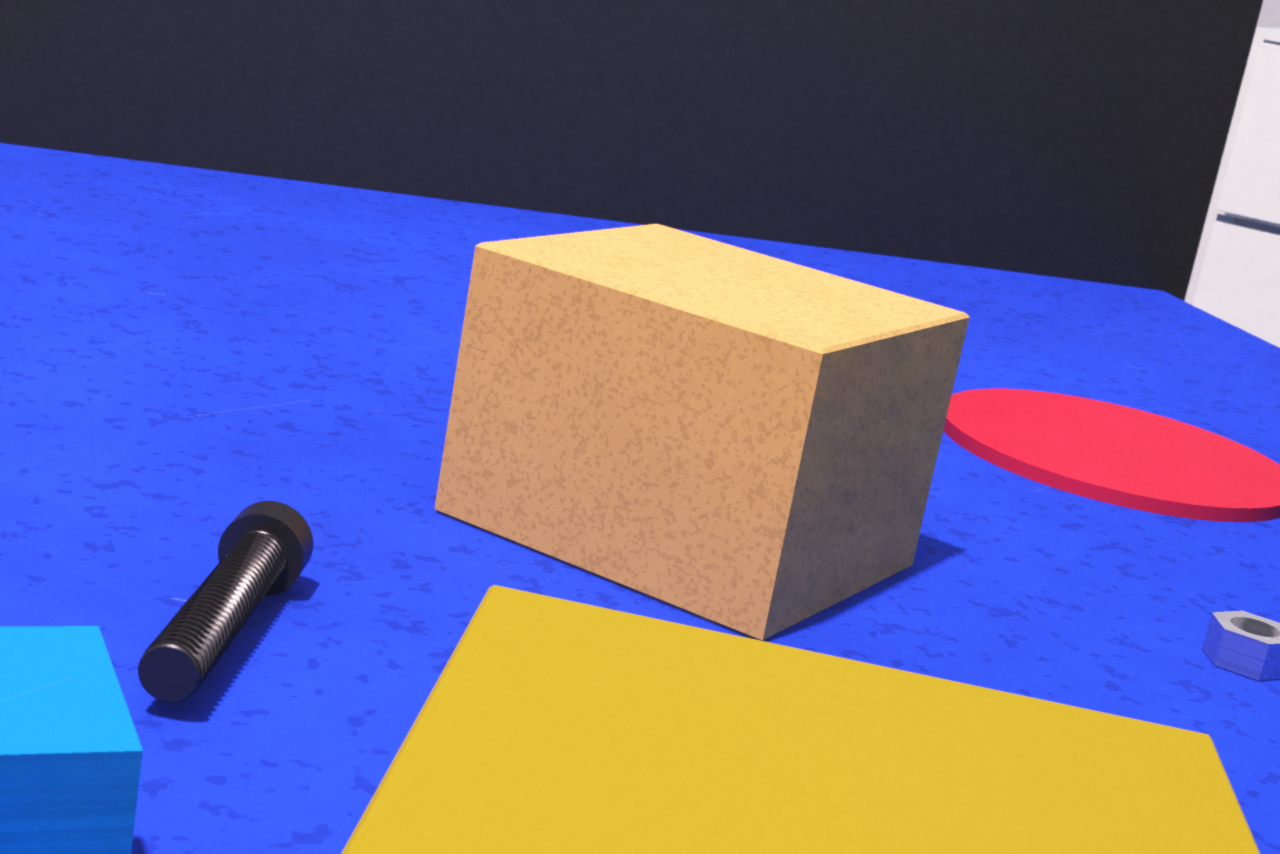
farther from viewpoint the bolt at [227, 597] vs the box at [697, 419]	the box
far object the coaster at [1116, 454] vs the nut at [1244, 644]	the coaster
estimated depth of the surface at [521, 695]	24.8 cm
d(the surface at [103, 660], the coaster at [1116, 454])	36.5 cm
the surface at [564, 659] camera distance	26.2 cm
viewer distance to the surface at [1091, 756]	26.2 cm
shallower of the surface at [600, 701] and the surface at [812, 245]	the surface at [600, 701]
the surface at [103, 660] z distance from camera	23.1 cm
